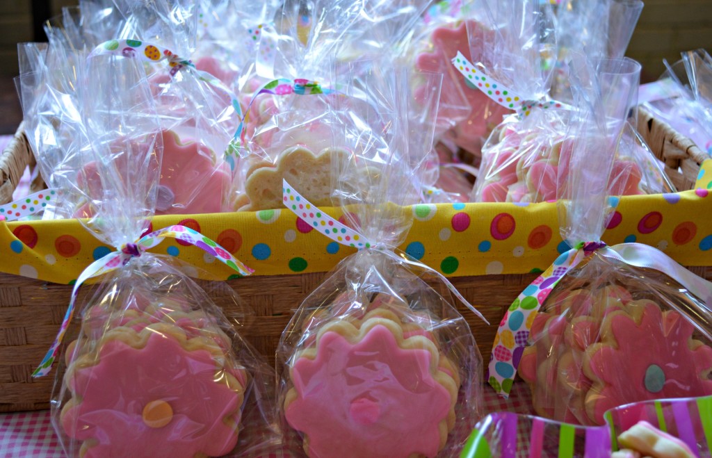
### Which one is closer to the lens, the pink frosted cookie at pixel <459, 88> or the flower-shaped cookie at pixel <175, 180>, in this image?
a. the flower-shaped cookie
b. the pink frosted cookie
a

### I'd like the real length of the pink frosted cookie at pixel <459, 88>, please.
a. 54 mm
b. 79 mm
b

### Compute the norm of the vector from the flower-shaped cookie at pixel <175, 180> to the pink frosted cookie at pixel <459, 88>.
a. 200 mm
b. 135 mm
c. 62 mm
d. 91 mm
a

